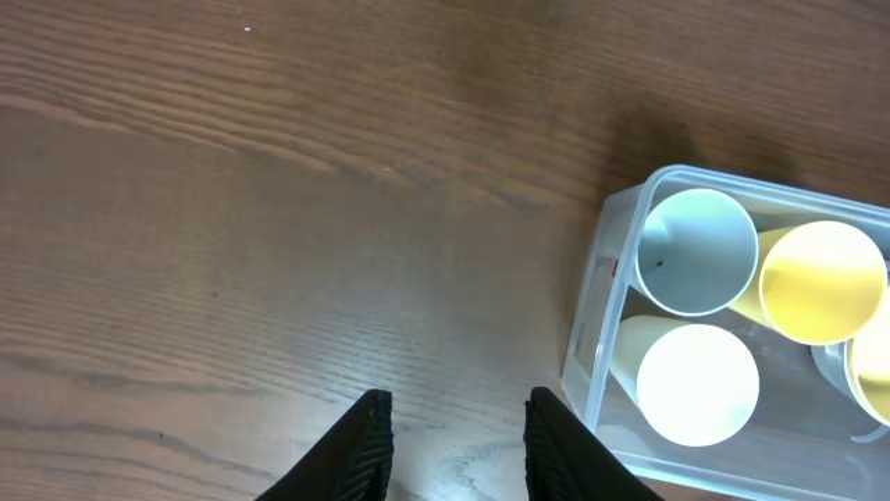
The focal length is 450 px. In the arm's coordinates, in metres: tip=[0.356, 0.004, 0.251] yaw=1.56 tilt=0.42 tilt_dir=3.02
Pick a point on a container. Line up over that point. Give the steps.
Container: pixel (808, 452)
Going straight down, the gripper lands at: (431, 282)
Error right in the image ≈ 0.318 m
Error up in the image ≈ -0.144 m
Image right, in the arm's axes = (cos(yaw), sin(yaw)) = (cos(1.56), sin(1.56)) = (0.011, 1.000)
Image up, in the arm's axes = (-sin(yaw), cos(yaw)) = (-1.000, 0.011)
Move = error right * image right + error up * image up = 0.318 * (0.011, 1.000) + (-0.144) * (-1.000, 0.011) = (0.147, 0.316) m
Goal = tip + move = (0.356, 0.004) + (0.147, 0.316) = (0.503, 0.320) m
Length of the move = sqrt(0.147^2 + 0.316^2) = 0.349 m
Lined up to begin with (within 0.02 m)? 0.349 >= 0.02, so no
